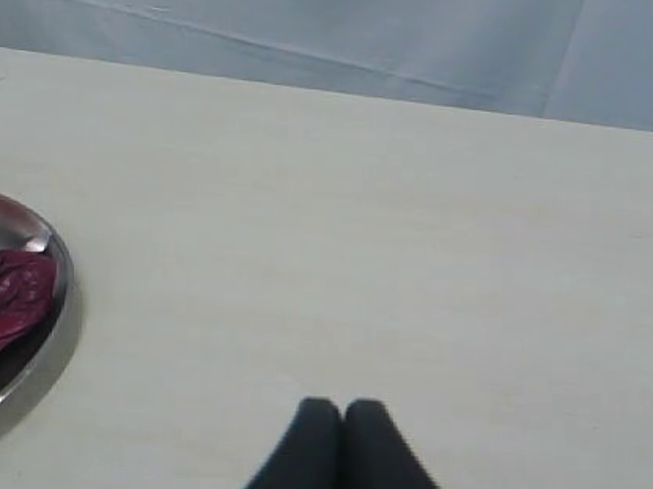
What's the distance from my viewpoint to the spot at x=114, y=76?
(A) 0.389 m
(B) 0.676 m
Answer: (B)
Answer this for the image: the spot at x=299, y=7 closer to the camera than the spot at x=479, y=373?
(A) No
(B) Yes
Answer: (A)
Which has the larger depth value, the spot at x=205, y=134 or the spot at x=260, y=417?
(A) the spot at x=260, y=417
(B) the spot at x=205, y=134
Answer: (B)
